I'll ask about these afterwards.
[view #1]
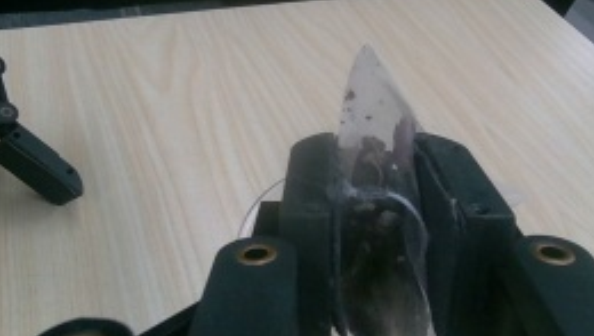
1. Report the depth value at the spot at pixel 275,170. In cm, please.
27.4 cm
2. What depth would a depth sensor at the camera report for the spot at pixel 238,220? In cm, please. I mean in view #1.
25.3 cm
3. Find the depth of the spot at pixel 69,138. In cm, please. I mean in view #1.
27.9 cm
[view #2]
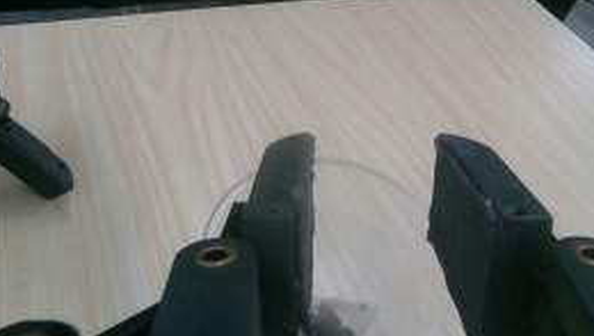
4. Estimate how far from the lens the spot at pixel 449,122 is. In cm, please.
31.9 cm
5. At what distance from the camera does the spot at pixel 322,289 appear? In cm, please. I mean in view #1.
7.7 cm
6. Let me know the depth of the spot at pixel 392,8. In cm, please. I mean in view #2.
40.2 cm
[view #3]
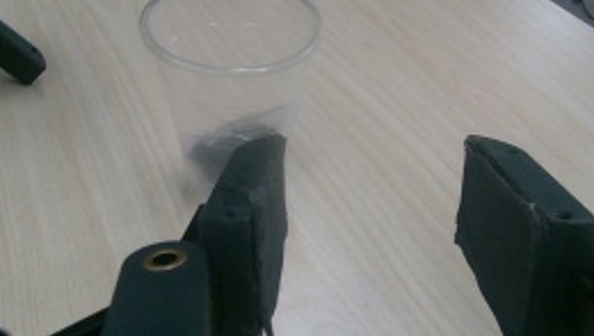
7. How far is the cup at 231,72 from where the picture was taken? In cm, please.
17.3 cm
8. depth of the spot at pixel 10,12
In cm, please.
35.4 cm
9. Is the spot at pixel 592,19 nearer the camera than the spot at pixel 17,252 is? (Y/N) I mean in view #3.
N
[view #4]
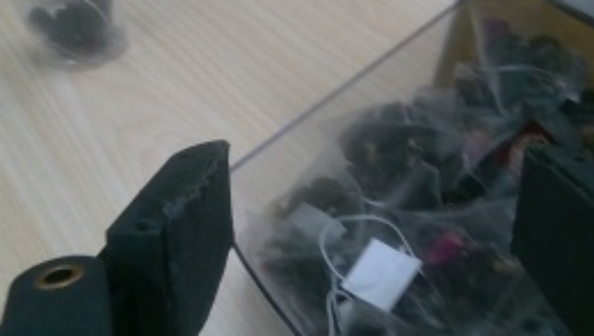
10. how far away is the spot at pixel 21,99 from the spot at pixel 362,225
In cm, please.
19.6 cm
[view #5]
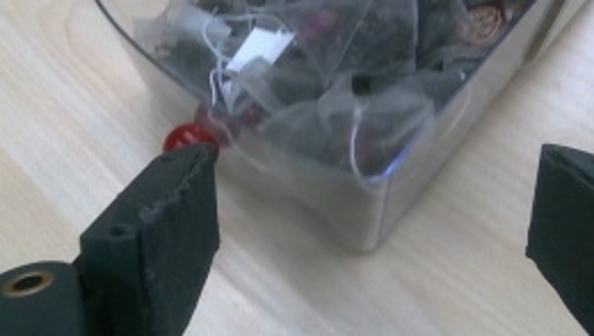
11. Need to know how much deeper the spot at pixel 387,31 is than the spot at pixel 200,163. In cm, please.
7.1 cm
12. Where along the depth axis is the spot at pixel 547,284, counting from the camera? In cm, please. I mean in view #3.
7.1 cm
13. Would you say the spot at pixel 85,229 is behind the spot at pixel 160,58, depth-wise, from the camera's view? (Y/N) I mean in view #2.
N
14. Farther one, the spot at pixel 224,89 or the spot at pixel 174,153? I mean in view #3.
the spot at pixel 174,153
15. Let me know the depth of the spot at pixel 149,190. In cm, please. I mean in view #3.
25.5 cm
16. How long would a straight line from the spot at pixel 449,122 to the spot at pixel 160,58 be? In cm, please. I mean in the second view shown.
19.3 cm
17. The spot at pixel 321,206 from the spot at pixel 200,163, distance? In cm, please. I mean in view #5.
7.0 cm
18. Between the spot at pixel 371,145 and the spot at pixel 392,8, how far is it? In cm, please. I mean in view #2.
16.1 cm
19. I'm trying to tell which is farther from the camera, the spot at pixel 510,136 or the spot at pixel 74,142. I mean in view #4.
the spot at pixel 74,142
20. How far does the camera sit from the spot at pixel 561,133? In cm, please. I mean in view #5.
21.5 cm
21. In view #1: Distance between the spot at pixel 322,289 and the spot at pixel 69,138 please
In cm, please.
24.1 cm
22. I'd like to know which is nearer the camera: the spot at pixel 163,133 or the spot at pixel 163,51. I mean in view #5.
the spot at pixel 163,51
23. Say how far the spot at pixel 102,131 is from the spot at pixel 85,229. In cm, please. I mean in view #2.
6.4 cm
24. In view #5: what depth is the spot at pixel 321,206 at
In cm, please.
15.3 cm
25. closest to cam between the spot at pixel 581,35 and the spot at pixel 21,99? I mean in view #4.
the spot at pixel 581,35
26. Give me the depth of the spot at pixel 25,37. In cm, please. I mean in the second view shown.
32.9 cm
